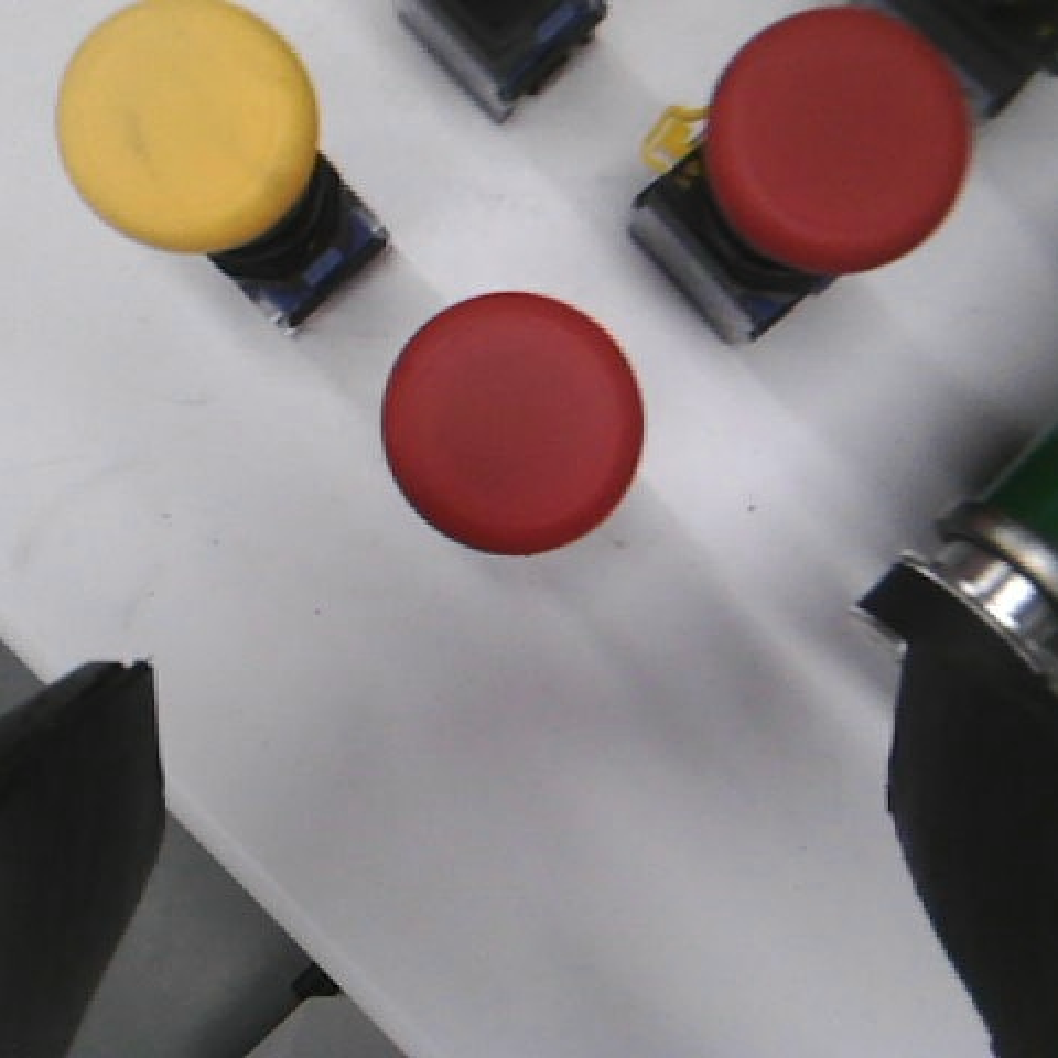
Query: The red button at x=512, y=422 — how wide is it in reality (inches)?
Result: Around 1.5 in
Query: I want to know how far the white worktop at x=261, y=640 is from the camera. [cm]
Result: Around 23.0 cm
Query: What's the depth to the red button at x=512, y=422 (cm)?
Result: Around 15.7 cm
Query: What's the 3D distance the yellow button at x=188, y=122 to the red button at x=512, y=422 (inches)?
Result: Around 2.5 in
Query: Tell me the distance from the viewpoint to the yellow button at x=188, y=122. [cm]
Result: Around 15.9 cm
